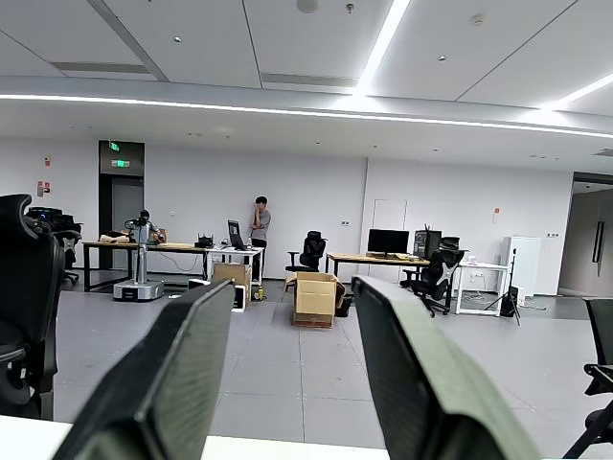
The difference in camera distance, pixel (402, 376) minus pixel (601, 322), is -102.9 cm.
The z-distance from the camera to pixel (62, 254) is 96.7 cm.
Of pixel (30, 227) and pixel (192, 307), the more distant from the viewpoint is pixel (30, 227).
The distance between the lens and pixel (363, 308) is 8.8 cm.
